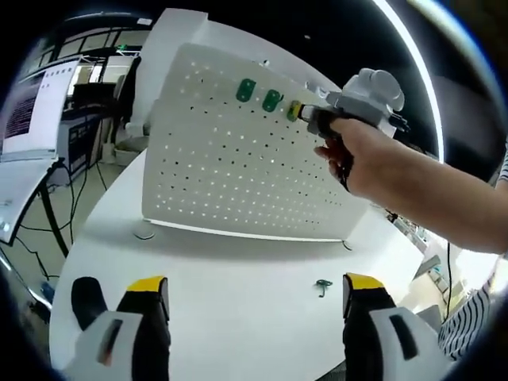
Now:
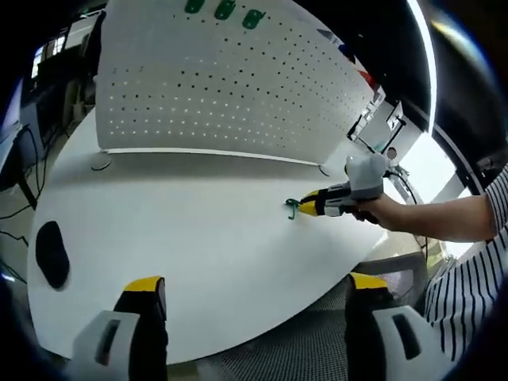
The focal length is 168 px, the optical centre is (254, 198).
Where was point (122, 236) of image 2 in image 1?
[168, 309]
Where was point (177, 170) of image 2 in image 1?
[218, 252]
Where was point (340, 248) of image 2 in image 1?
hidden
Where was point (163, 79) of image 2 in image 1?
[209, 165]
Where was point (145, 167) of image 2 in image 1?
[187, 246]
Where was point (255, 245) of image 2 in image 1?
[290, 322]
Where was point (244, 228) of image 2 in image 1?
[281, 309]
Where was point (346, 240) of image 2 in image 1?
hidden
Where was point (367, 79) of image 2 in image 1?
hidden
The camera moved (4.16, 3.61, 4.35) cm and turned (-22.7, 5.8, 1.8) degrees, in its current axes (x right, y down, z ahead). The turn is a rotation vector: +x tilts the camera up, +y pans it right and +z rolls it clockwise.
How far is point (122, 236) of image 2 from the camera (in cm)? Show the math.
In image 1: (168, 309)
Lens distortion: too large to triangulate
Estimated depth ≈ 18.1 cm
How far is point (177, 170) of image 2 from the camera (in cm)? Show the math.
In image 1: (218, 252)
Lens distortion: too large to triangulate
Estimated depth ≈ 30.6 cm
